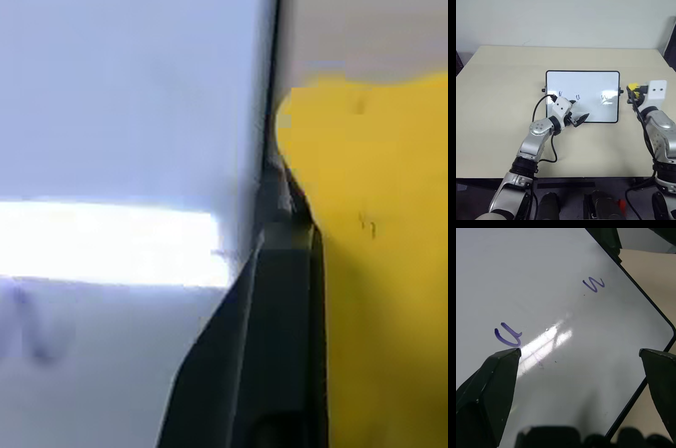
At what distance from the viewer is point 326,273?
0.091 meters

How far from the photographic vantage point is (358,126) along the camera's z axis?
3.97 inches

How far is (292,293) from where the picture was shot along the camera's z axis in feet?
0.245

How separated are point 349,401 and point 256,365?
2.5cm

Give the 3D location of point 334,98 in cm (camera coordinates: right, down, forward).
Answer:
(1.8, -2.0, 10.4)

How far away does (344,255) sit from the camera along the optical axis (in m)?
0.092

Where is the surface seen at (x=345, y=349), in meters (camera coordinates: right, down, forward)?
(0.016, 0.016, 0.087)

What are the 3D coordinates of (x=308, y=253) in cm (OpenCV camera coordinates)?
(1.1, 0.4, 8.4)

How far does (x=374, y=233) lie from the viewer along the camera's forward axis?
9.2cm

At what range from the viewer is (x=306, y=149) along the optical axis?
102mm

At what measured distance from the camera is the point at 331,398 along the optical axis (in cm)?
8.6

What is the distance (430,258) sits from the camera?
89 millimetres

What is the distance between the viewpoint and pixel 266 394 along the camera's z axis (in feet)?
0.210
